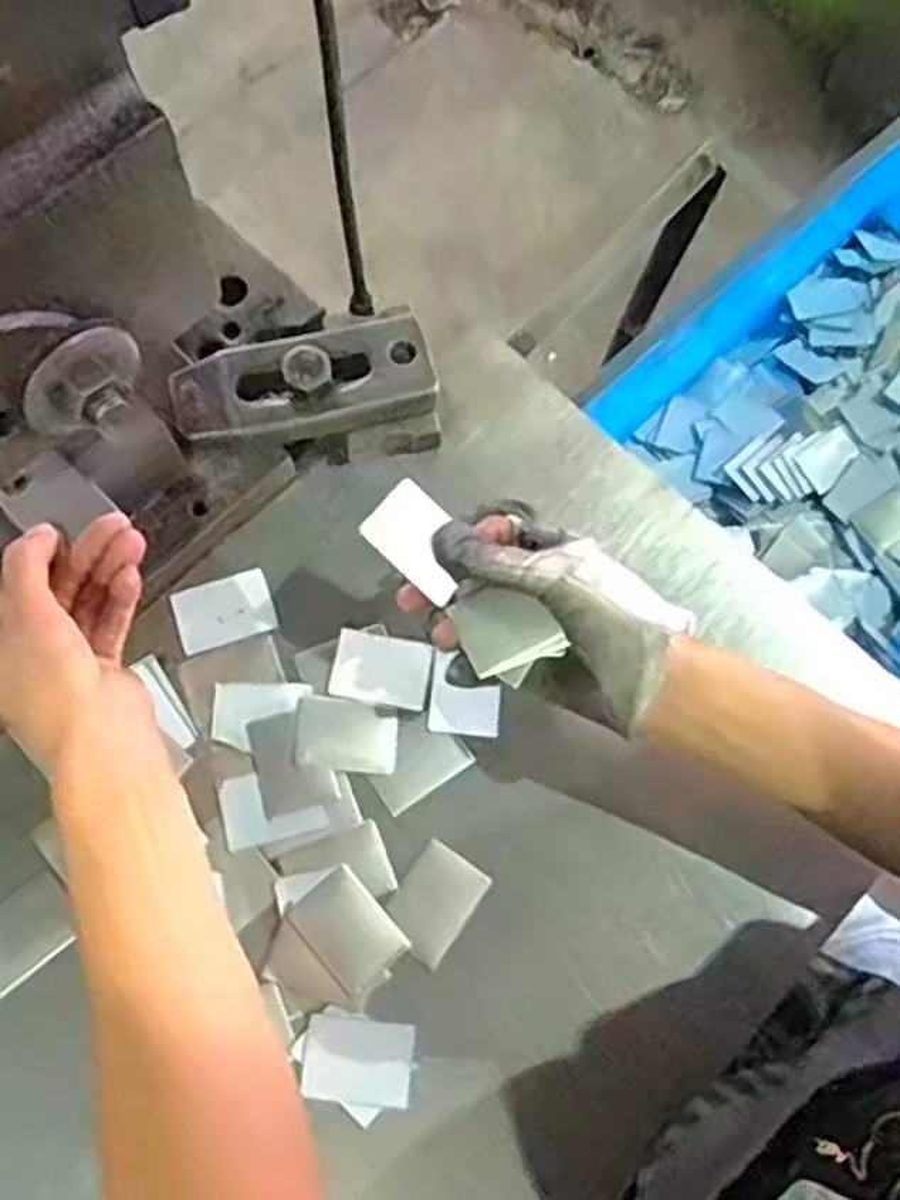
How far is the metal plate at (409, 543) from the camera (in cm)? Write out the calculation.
Opposite edges: (373, 510), (457, 589)
Physical size ~ 4.9 cm
Apparent size = sqrt((457 - 373)**2 + (589 - 510)**2) = 115 px
Focal length ~ 920 px
Depth = focal length * physical size / apparent size = 920 * 4.9 / 115 = 39.2 cm
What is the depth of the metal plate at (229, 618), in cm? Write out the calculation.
Opposite edges: (175, 626), (271, 597)
Physical size ~ 5.1 cm
Apparent size = sqrt((271 - 175)**2 + (626 - 597)**2) = 100 px
Depth = focal length * physical size / apparent size = 920 * 5.1 / 100 = 46.9 cm
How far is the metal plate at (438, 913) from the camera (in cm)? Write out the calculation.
Opposite edges: (471, 863), (410, 954)
Physical size ~ 5.1 cm
Apparent size = sqrt((471 - 410)**2 + (954 - 863)**2) = 110 px
Depth = focal length * physical size / apparent size = 920 * 5.1 / 110 = 42.7 cm
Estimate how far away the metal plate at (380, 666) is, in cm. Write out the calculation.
Opposite edges: (333, 661), (429, 682)
Physical size ~ 4.9 cm
Apparent size = sqrt((429 - 333)**2 + (682 - 661)**2) = 98 px
Depth = focal length * physical size / apparent size = 920 * 4.9 / 98 = 46.0 cm
